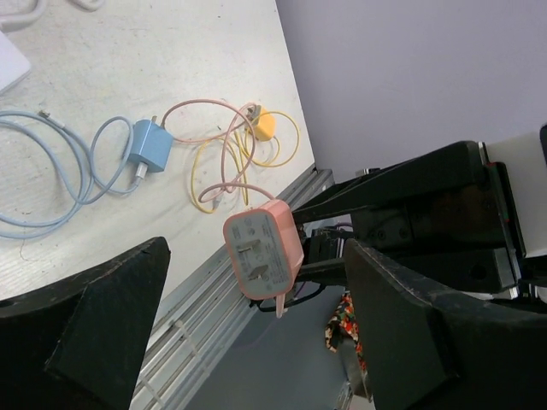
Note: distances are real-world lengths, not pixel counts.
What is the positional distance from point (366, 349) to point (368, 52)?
643 millimetres

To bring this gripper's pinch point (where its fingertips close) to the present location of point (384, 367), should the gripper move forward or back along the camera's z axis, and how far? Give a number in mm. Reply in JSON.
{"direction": "back", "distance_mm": 51}

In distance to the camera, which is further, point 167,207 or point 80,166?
point 167,207

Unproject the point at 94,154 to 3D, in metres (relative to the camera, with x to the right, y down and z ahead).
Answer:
(-0.170, -0.053, 0.329)

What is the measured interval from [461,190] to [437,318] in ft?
0.406

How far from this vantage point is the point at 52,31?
0.986ft

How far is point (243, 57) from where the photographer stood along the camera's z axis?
537 mm

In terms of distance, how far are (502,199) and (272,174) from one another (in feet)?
1.488

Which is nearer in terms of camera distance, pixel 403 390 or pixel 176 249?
pixel 403 390

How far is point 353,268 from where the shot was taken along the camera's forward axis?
133mm

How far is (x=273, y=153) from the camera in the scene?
0.602 meters

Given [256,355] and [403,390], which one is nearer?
[403,390]

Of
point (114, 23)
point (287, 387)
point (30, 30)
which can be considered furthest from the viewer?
point (287, 387)

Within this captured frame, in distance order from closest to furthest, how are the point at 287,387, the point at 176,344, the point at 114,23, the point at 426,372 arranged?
the point at 426,372 → the point at 114,23 → the point at 176,344 → the point at 287,387

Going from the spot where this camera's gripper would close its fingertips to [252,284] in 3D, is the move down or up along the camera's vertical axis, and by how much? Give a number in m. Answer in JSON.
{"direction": "down", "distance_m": 0.021}

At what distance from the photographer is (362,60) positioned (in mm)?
646

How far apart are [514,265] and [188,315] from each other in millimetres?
366

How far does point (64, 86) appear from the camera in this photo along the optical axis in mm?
308

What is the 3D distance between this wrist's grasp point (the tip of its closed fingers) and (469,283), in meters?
0.105

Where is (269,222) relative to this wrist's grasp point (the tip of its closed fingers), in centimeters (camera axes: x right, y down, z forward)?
(0.6, -1.0, 0.5)

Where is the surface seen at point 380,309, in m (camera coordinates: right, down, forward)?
(0.034, 0.031, 0.101)

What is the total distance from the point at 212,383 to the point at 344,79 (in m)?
0.597

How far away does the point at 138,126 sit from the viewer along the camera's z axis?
1.167 feet

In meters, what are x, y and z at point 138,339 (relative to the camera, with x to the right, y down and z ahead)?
(-0.045, 0.046, 0.117)

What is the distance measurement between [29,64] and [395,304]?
0.308 m

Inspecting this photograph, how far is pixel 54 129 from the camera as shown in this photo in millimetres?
299

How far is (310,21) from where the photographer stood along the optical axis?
654mm
